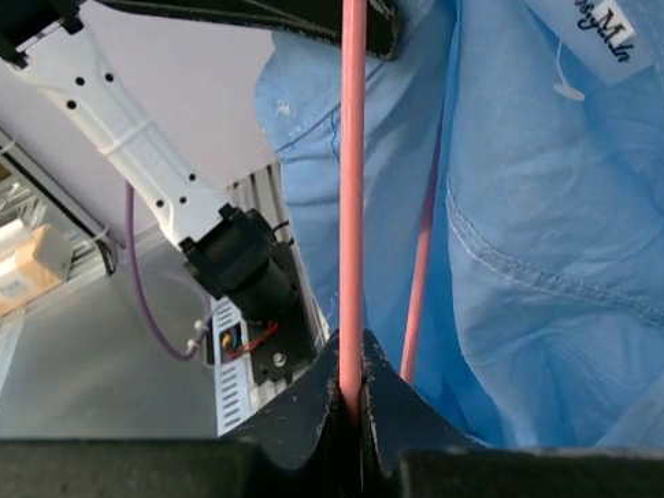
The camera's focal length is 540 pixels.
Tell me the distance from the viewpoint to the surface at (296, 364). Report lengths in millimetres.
Somewhere near 537 mm.

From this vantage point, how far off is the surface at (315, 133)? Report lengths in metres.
Roughly 0.149 m from the viewpoint.

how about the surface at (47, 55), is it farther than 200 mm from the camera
yes

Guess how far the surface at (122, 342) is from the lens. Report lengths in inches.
27.9 in, roughly.

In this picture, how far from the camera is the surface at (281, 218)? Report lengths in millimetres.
Roughly 738 mm.

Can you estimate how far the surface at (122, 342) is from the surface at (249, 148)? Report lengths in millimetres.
It's about 334 mm.

